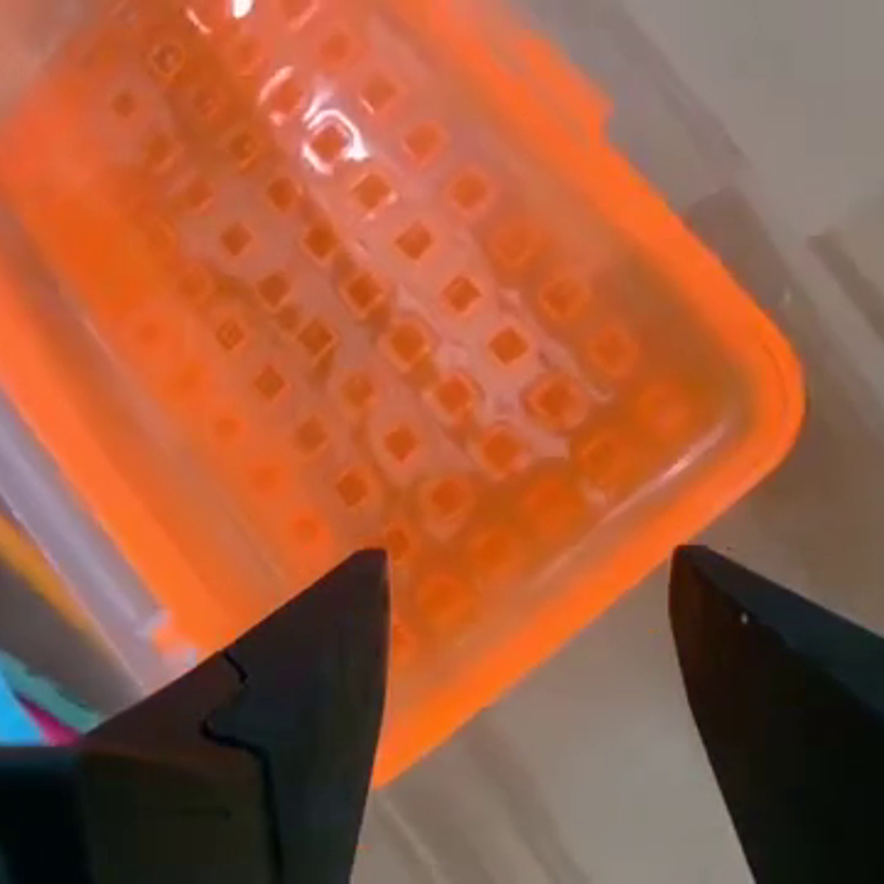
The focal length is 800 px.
<question>Need the left-right offset of the orange lid wrt the fingertips. Measure in centimetres.</question>
<answer>left: 4.6</answer>
<question>how far forward must the claw go to be level with the orange lid
Measure in centimetres.</question>
<answer>10.0</answer>
